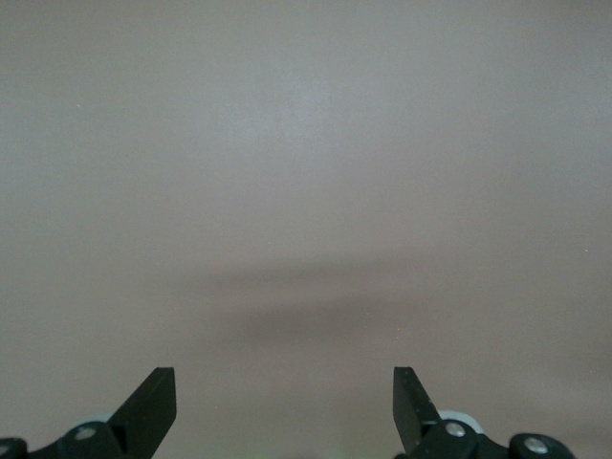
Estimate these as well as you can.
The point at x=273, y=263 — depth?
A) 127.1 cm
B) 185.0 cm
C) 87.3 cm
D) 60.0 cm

D

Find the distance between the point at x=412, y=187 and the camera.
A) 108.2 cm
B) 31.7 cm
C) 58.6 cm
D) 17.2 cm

C

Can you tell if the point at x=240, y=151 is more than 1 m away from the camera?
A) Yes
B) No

B

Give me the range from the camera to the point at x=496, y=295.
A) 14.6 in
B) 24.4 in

B

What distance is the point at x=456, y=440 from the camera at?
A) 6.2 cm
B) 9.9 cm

B

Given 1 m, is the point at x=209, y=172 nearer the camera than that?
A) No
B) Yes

B

